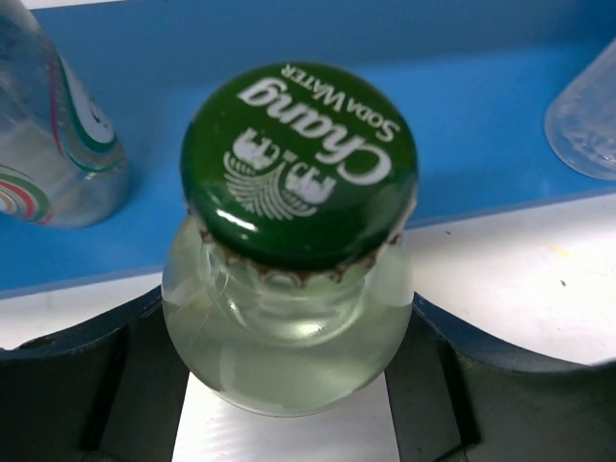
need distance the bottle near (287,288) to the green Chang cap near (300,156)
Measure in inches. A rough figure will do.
1 in
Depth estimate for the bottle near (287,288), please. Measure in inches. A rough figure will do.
3 in
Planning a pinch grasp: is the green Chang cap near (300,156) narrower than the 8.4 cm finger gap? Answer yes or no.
yes
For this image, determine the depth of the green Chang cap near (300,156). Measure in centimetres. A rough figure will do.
6 cm
